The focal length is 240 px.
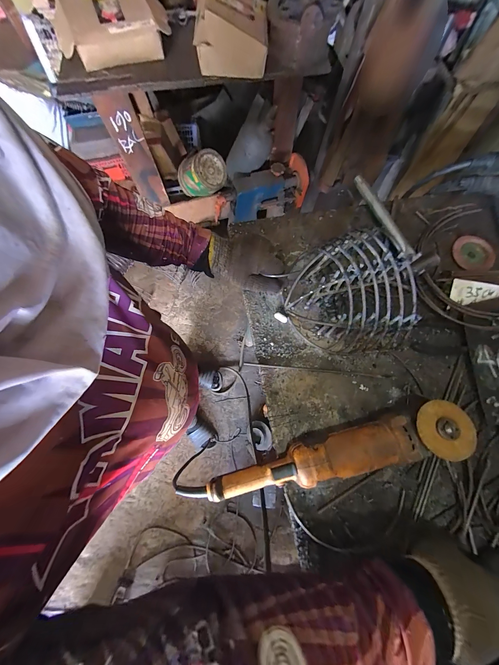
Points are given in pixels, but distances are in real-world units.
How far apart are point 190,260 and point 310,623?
1.482 ft

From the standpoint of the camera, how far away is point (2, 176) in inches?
6.72

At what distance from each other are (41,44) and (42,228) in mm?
1652

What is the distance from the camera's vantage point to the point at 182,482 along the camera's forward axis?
1.199 m

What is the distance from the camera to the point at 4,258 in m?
0.158

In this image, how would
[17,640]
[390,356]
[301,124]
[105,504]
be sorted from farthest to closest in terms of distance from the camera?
[301,124] > [390,356] > [105,504] > [17,640]

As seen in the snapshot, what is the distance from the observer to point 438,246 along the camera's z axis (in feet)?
1.726

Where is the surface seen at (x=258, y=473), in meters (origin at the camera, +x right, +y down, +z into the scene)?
(0.013, 0.207, 0.354)

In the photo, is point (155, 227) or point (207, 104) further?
point (207, 104)

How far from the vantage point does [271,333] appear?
0.451m

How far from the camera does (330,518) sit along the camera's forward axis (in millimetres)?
379

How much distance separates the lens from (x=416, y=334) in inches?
18.55

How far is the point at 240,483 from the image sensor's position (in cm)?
34.6

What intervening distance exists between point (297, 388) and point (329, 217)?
0.367 metres

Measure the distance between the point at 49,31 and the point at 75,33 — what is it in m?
0.523

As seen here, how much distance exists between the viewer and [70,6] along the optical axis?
0.747 m

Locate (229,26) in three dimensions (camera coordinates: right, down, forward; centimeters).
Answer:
(-6.1, -91.7, 72.5)

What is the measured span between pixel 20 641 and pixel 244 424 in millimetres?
1141

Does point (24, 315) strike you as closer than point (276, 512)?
Yes

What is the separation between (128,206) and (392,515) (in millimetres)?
613

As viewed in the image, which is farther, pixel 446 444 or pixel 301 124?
pixel 301 124

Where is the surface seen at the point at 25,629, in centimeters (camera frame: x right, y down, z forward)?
(-13.0, 17.3, 14.1)

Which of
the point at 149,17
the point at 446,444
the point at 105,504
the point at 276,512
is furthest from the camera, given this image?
the point at 276,512
